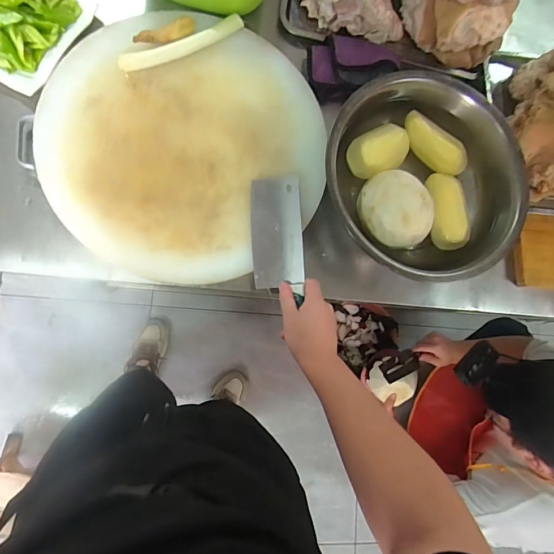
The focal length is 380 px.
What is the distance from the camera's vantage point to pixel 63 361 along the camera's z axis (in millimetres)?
1324

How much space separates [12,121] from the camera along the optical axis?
588 mm

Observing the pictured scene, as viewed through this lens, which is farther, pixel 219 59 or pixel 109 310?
pixel 109 310

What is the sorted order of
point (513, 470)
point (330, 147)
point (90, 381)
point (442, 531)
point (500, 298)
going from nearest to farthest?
point (442, 531) < point (330, 147) < point (500, 298) < point (513, 470) < point (90, 381)

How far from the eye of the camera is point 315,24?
0.752m

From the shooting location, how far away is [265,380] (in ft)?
4.700

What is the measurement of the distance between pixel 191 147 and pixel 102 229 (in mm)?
195

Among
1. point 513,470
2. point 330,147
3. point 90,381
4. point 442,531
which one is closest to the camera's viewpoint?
point 442,531

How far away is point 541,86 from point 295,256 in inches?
23.03

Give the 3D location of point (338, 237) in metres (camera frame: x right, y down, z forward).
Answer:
(0.123, -0.079, 0.765)

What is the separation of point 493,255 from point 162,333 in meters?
1.038

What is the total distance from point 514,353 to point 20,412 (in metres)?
1.571

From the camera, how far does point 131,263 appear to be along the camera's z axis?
598mm

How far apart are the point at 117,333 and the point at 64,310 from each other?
0.664ft

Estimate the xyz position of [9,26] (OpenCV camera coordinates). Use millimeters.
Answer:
(-416, -390, 593)

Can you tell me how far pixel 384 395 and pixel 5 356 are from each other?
4.081 ft

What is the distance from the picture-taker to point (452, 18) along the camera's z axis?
68.8cm

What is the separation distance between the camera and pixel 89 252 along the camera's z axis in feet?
1.954

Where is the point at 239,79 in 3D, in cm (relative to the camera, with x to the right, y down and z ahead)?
(-6.4, -33.9, 65.4)

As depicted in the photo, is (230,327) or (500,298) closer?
(500,298)

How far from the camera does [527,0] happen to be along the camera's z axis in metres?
0.867

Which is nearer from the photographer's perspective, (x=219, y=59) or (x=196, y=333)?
(x=219, y=59)

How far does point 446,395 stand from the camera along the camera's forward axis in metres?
1.152
